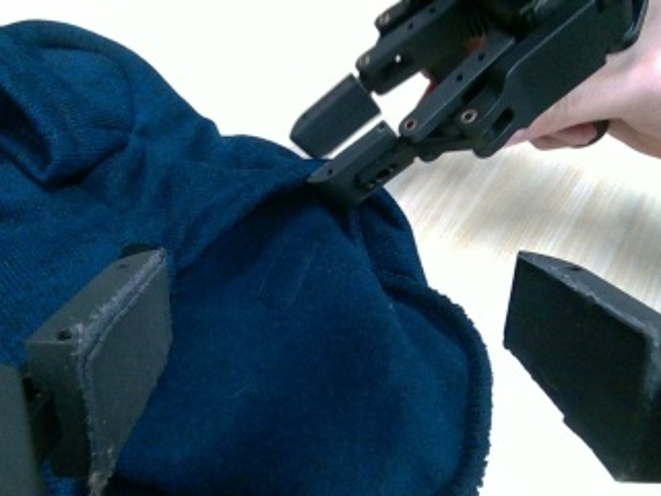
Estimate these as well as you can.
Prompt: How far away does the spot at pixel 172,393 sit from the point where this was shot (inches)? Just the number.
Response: 6.2

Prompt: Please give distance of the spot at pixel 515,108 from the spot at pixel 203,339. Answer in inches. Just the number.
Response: 5.5

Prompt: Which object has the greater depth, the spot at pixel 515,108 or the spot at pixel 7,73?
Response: spot at pixel 7,73

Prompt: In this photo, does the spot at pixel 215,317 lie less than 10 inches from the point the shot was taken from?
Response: yes

